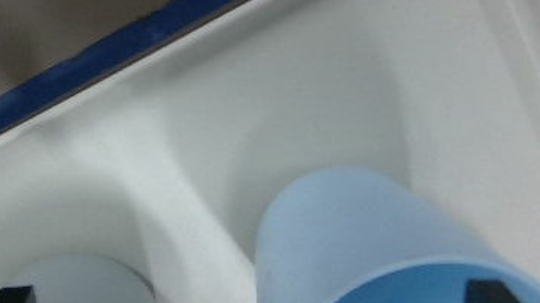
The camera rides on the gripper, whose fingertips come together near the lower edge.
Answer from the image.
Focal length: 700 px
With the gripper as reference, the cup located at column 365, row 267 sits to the right.
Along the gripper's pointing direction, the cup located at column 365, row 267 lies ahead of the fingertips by 1.0 centimetres.
